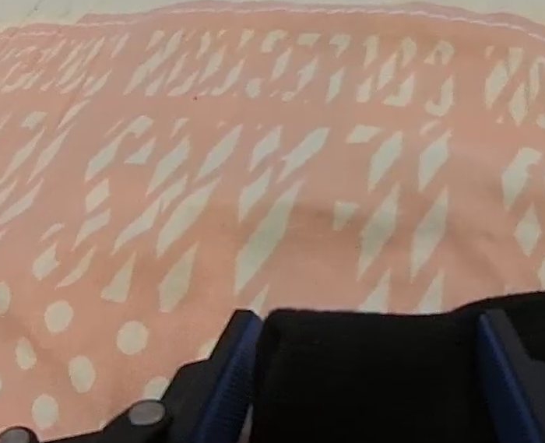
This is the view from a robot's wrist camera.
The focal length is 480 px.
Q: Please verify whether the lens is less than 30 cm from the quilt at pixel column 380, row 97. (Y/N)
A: Y
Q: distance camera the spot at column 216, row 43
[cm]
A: It's 19.3 cm away.
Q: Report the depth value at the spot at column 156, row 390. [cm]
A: Roughly 11.8 cm from the viewpoint.
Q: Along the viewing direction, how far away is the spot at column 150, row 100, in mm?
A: The depth is 179 mm.
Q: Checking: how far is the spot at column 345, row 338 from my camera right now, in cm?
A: 11.0 cm, roughly.
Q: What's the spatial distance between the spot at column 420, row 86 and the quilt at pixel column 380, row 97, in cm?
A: The distance is about 1.6 cm.
